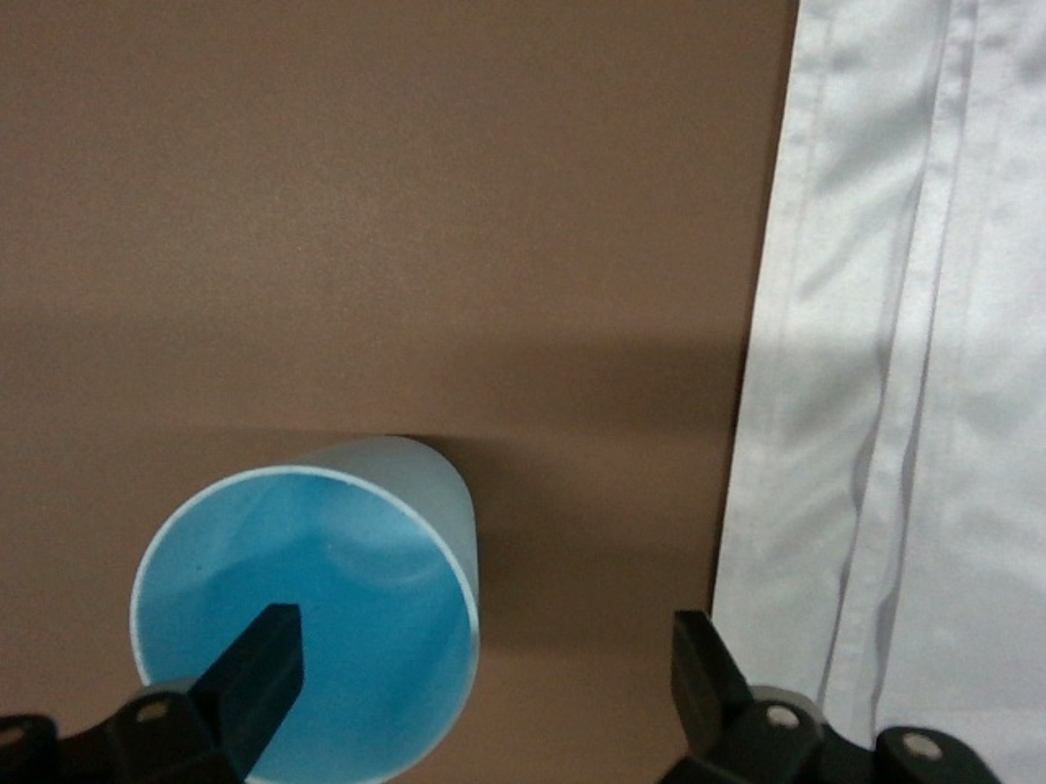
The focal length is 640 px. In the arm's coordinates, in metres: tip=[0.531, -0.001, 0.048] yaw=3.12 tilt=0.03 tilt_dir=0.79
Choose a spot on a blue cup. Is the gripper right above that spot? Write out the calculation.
Blue cup: at (312, 606)
Spot straight below the gripper: (488, 638)
Gap right in the picture ≈ -0.058 m
Gap up in the picture ≈ -0.006 m (measured in the arm's xy plane; from this camera angle, the point appears above the landing spot)
Picture right, in the arm's axes = (cos(yaw), sin(yaw)) = (cos(3.12), sin(3.12)) = (-1.000, 0.022)
Picture up, in the arm's axes = (-sin(yaw), cos(yaw)) = (-0.022, -1.000)
Move = gap right * picture right + gap up * picture up = -0.058 * (-1.000, 0.022) + (-0.006) * (-0.022, -1.000) = (0.058, 0.005) m
New position = tip + move = (0.531, -0.001) + (0.058, 0.005) = (0.589, 0.004) m
Length of the move = sqrt(0.058^2 + 0.005^2) = 0.058 m
Lined up (within 0.02 m)? 0.058 >= 0.02, so no
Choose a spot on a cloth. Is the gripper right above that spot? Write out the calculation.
Cloth: at (883, 410)
Spot straight below the gripper: (488, 638)
Gap right in the picture ≈ 0.126 m
Gap up in the picture ≈ 0.051 m
Picture right, in the arm's axes = (cos(yaw), sin(yaw)) = (cos(3.12), sin(3.12)) = (-1.000, 0.022)
Picture up, in the arm's axes = (-sin(yaw), cos(yaw)) = (-0.022, -1.000)
Move = gap right * picture right + gap up * picture up = 0.126 * (-1.000, 0.022) + 0.051 * (-0.022, -1.000) = (-0.127, -0.048) m
New position = tip + move = (0.531, -0.001) + (-0.127, -0.048) = (0.404, -0.049) m
Length of the move = sqrt((-0.127)^2 + (-0.048)^2) = 0.136 m
Lined up (within 0.02 m)? 0.136 >= 0.02, so no
